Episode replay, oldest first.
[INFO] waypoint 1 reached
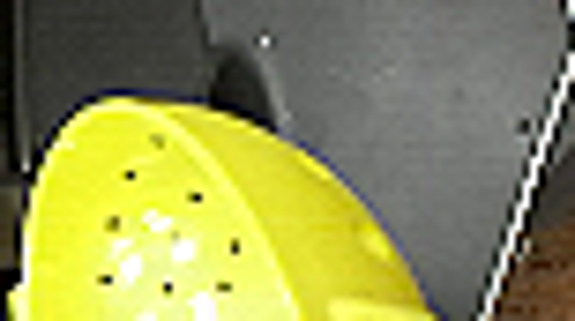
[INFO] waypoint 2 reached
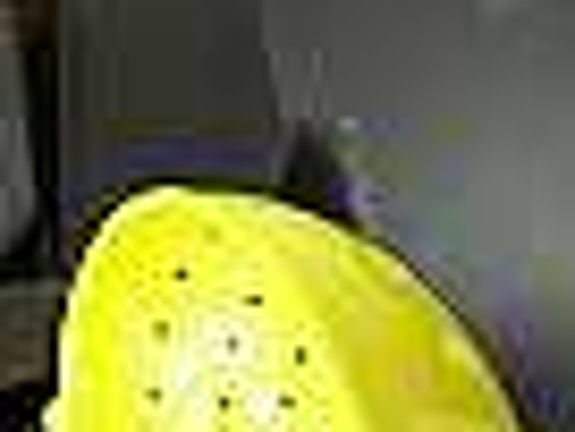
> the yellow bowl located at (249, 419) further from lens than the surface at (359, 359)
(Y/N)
Y
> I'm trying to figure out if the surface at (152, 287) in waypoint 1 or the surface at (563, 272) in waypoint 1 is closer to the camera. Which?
The surface at (152, 287) in waypoint 1
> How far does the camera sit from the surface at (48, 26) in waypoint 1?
Approx. 569 mm
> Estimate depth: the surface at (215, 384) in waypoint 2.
Approx. 229 mm
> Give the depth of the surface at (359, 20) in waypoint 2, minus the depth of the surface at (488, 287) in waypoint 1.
76 mm
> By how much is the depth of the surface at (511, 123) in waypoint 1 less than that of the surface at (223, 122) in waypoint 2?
138 mm
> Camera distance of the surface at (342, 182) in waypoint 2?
Approx. 449 mm
